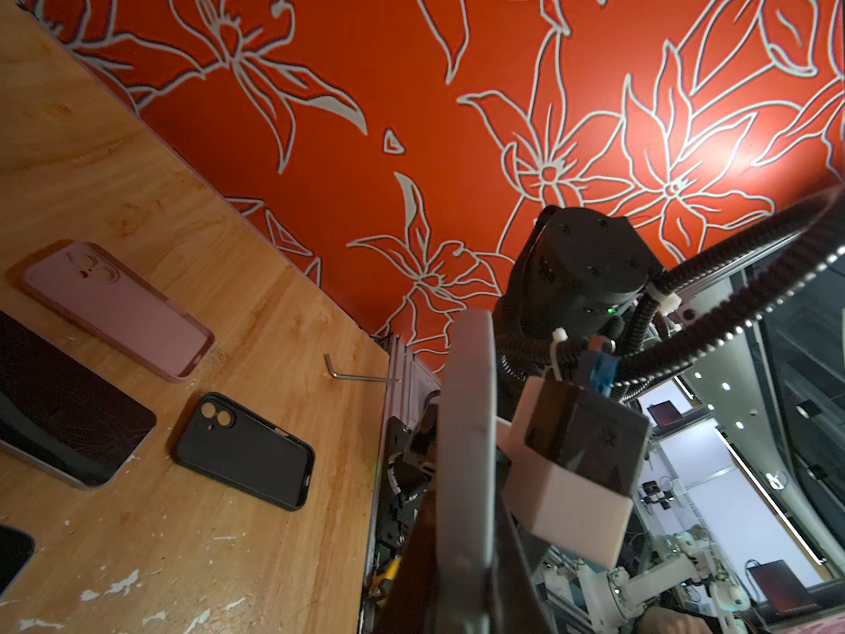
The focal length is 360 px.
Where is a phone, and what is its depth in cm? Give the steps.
Position in the image: (464, 439)
Opposite edges: (436, 471), (495, 472)
Apparent size = √((495 - 436)² + (472 - 471)²) = 59 px
Actual size ≈ 1.1 cm
Distance from the camera = focal length × actual size / apparent size = 360 × 1.1 / 59 = 6.7 cm
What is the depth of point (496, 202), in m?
0.673
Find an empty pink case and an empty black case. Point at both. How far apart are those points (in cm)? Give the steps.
Empty pink case: pixel (119, 307), depth ≈ 35.0 cm
Empty black case: pixel (246, 450), depth ≈ 38.5 cm
Gap in the image plane ≈ 17.9 cm
Depth gap = 38.5 - 35.0 = 3.5 cm
Straight-line distance = √(gap in the image plane² + depth gap²) = √(17.9² + 3.5²) = 18.2 cm
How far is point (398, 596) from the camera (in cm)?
6.1
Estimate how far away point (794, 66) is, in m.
0.583
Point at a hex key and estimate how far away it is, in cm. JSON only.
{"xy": [354, 377], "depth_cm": 60.9}
